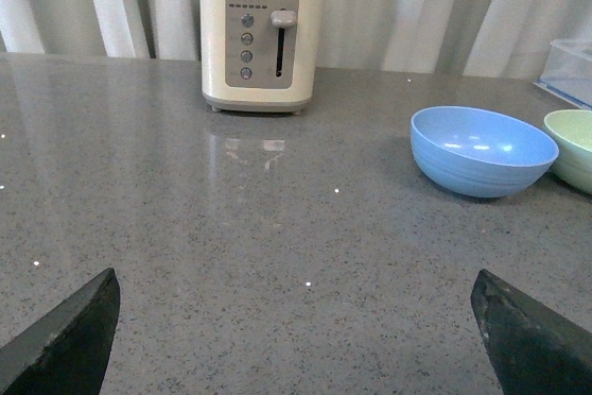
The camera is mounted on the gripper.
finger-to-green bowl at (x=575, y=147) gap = 44.3 cm
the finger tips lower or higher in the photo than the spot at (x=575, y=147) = lower
